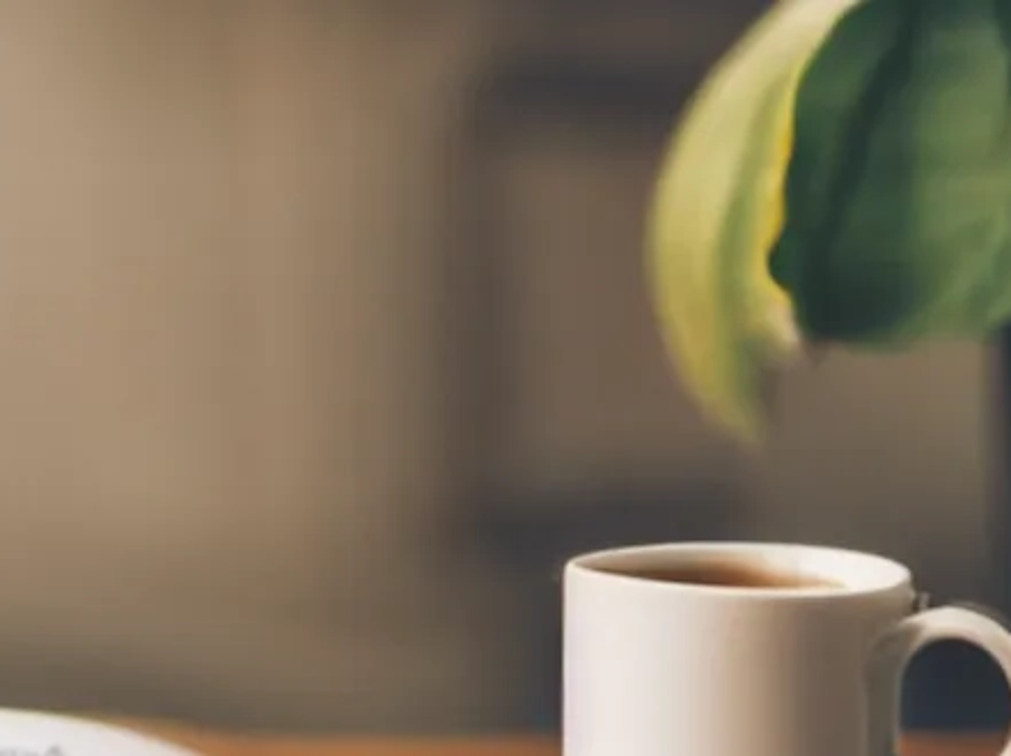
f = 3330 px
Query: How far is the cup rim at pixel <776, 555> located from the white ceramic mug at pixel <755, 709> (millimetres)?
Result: approximately 79 mm
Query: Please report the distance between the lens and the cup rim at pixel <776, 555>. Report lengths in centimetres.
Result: approximately 87.6 cm
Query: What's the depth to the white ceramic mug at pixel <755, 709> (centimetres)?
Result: approximately 80.8 cm
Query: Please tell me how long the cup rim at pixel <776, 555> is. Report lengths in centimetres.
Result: approximately 8.7 cm
